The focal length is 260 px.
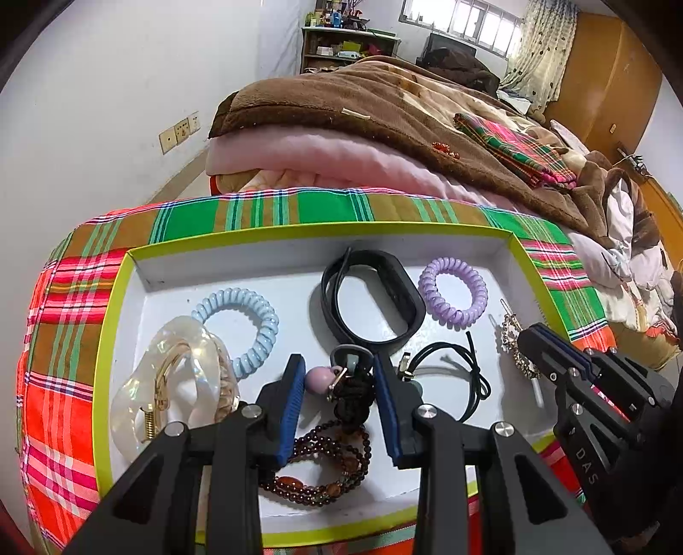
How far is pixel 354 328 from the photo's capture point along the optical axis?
14.8 cm

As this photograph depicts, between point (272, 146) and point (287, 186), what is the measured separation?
65 millimetres

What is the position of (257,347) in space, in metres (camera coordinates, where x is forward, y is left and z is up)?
(0.129, 0.041, -0.028)

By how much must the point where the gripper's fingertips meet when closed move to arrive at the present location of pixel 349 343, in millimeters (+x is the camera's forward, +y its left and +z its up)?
(2, -6, 9)

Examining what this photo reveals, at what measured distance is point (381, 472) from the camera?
0.349 ft

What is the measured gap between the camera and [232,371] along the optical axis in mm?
111

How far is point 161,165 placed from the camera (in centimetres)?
75.7

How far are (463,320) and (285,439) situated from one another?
0.128 metres

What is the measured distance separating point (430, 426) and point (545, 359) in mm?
105

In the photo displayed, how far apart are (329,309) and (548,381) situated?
165 millimetres

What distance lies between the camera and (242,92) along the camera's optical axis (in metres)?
0.306

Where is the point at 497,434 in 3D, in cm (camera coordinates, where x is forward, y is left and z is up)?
(6.1, -4.9, -4.3)

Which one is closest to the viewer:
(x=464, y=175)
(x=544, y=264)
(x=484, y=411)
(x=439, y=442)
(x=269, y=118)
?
(x=439, y=442)

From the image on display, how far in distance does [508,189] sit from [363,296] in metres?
0.359

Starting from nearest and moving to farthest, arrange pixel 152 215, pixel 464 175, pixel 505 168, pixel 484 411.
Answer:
pixel 484 411, pixel 152 215, pixel 464 175, pixel 505 168

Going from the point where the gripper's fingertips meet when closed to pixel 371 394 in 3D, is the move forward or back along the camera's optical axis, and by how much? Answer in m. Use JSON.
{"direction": "back", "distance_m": 0.018}

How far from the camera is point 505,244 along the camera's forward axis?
178 mm

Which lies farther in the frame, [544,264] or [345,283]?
[544,264]

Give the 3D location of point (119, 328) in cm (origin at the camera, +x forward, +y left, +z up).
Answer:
(10.9, 12.2, -1.9)

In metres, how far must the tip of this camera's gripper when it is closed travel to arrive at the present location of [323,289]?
0.040

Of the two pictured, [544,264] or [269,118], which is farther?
[269,118]

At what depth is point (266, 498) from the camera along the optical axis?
3.67 inches

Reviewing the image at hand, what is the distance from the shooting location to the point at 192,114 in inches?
31.21

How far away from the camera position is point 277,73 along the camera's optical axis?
49.59 inches

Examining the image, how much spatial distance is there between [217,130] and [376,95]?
291 millimetres

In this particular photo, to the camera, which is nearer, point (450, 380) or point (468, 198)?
point (450, 380)

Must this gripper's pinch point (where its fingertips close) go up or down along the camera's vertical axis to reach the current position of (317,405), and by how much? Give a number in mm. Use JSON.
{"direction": "down", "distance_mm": 21}
